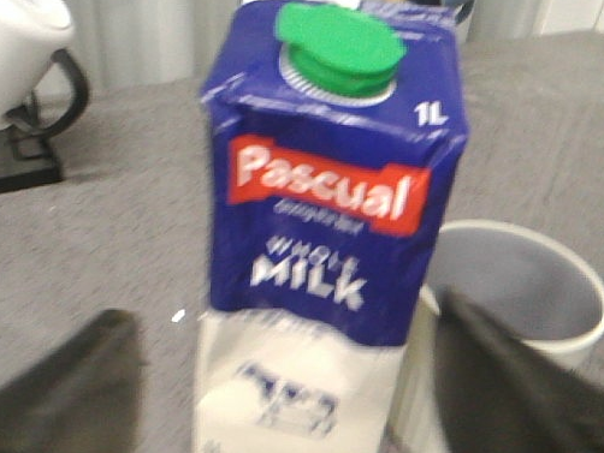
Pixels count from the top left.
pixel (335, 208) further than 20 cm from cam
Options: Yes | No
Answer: No
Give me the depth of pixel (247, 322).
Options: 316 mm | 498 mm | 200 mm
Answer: 200 mm
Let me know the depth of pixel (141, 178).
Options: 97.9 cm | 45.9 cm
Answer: 45.9 cm
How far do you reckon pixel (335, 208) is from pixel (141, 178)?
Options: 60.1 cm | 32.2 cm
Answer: 32.2 cm
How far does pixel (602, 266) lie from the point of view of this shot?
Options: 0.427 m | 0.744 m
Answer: 0.427 m
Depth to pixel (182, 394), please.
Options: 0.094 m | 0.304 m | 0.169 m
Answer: 0.304 m
